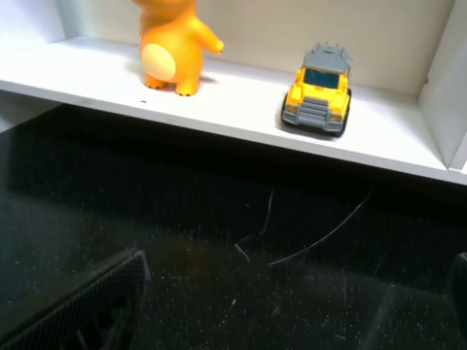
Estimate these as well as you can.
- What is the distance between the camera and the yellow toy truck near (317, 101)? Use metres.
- Approximately 0.280 m.
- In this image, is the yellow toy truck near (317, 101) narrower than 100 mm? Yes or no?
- Yes.
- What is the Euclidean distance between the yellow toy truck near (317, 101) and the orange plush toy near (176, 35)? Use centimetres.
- Just about 15.5 cm.
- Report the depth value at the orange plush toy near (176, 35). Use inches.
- That's 12.1 in.
